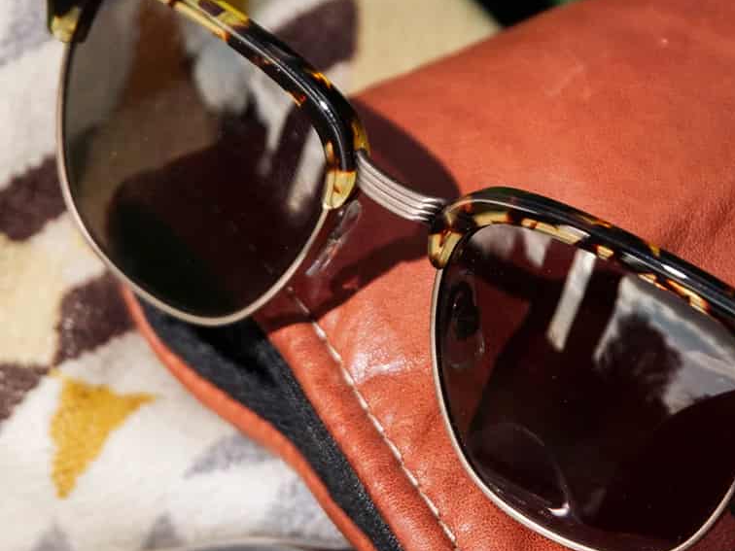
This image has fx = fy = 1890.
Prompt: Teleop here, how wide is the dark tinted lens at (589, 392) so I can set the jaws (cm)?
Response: 5.3 centimeters

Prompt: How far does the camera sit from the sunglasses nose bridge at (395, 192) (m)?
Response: 0.289 meters or so.

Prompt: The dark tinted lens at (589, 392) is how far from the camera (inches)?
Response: 10.9 inches or so.

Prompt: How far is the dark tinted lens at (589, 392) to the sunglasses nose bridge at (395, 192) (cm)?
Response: Around 4.3 centimeters.

